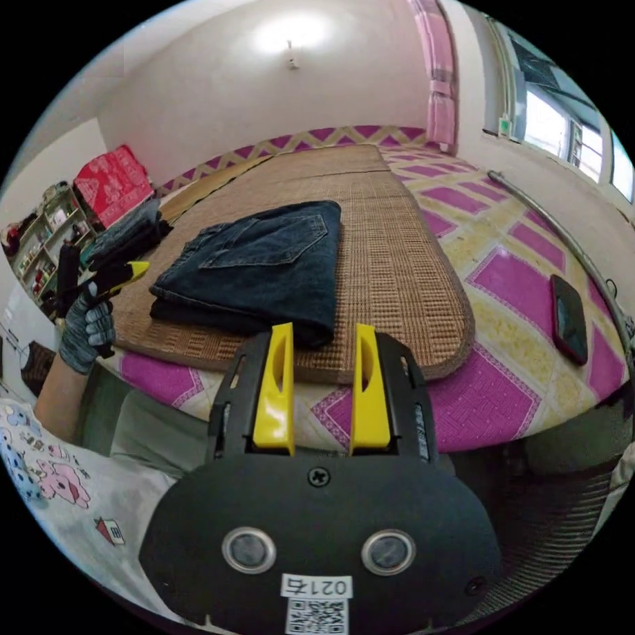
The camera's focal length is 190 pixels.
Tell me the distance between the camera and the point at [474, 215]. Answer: Approximately 17.5 inches.
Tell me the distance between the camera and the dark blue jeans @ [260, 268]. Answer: Approximately 12.4 inches.
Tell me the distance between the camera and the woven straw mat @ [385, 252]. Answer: Approximately 14.4 inches.
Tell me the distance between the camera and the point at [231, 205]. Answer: Approximately 28.6 inches.
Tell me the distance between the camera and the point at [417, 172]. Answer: Approximately 29.4 inches.
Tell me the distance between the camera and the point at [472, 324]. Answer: Approximately 9.2 inches.
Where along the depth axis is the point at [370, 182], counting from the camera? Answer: Approximately 25.3 inches.
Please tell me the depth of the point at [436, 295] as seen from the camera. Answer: Approximately 11.0 inches.
